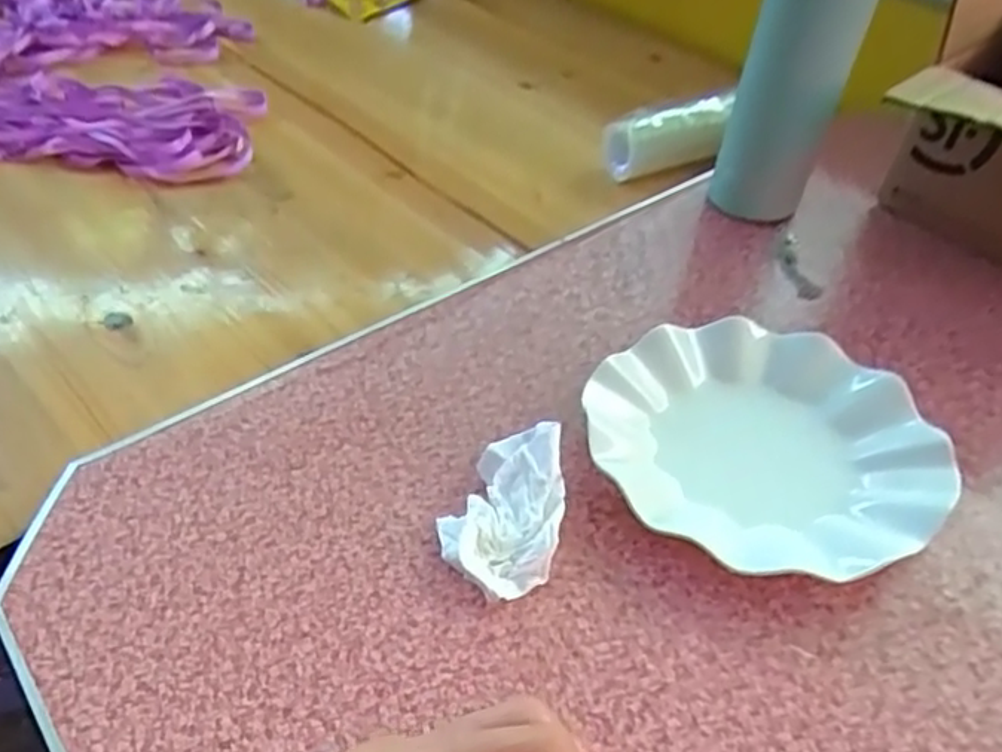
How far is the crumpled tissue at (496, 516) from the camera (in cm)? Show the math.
Edge pixels: (512, 435), (511, 601)
Physical size ≈ 8.8 cm
Size in pixels = √((512 - 511)² + (601 - 435)²) = 166 px
Focal length ≈ 840 px
Depth = focal length × physical size / size in pixels = 840 × 8.8 / 166 = 44.5 cm
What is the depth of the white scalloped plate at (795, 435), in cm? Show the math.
Edge pixels: (596, 366), (935, 534)
Physical size ≈ 21.1 cm
Size in pixels = √((935 - 596)² + (534 - 366)²) = 378 px
Depth = focal length × physical size / size in pixels = 840 × 21.1 / 378 = 46.9 cm
